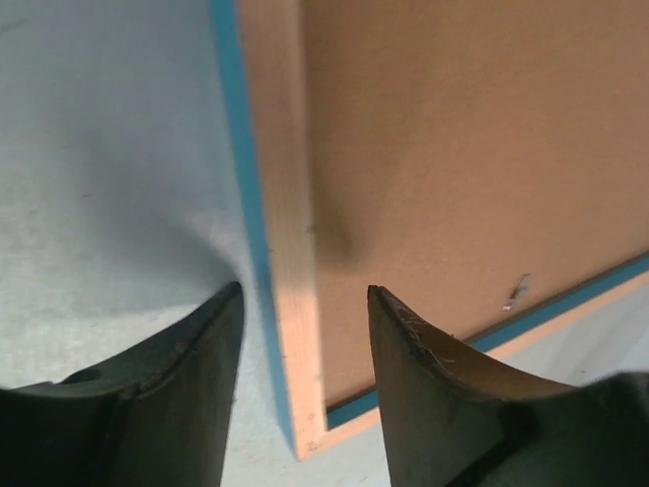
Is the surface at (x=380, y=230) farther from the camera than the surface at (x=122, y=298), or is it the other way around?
I think the surface at (x=380, y=230).
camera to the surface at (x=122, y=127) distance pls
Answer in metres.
0.11 m or so.
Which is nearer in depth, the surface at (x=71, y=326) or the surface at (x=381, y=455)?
It's the surface at (x=71, y=326).
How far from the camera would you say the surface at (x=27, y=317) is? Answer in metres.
Estimated at 0.12 m.
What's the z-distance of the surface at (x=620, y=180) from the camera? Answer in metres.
Maybe 0.22 m.
